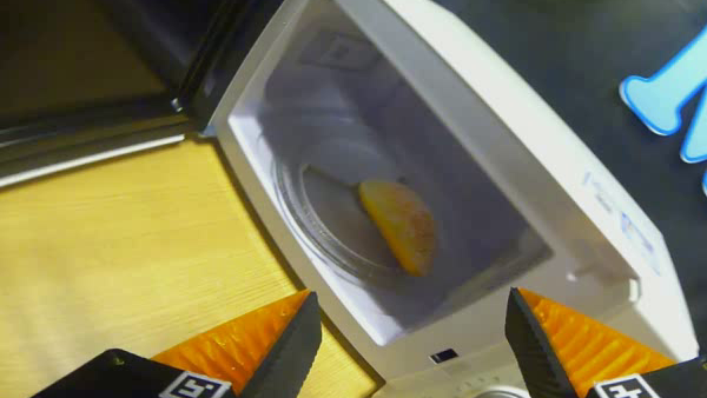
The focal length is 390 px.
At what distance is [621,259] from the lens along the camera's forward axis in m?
0.15

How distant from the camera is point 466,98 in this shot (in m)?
0.20

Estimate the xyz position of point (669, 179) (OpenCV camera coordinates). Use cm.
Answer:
(45.2, -1.1, 40.1)

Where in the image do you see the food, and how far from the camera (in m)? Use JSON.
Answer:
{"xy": [400, 225], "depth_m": 0.345}

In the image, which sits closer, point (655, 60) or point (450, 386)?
point (450, 386)

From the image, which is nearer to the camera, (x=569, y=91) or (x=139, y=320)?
(x=139, y=320)

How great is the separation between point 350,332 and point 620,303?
222 mm

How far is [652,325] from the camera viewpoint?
129 mm

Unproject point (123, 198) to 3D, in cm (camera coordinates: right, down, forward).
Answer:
(-20.4, 0.8, 28.7)

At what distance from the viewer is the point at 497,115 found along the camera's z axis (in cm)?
18.8

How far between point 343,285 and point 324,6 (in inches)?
10.92

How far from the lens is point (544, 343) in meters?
0.10

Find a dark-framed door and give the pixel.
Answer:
(51, 53)

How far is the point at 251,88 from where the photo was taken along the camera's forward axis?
34.0cm

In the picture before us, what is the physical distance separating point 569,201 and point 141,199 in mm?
326

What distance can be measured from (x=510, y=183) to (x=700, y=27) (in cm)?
50.0

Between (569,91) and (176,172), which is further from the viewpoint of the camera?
(569,91)

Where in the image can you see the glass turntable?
(338, 217)

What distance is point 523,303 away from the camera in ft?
0.42

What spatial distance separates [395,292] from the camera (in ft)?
1.10

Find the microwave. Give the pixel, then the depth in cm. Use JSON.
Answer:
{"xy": [533, 205], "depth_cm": 18.1}

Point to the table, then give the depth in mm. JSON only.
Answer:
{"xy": [108, 264], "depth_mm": 246}
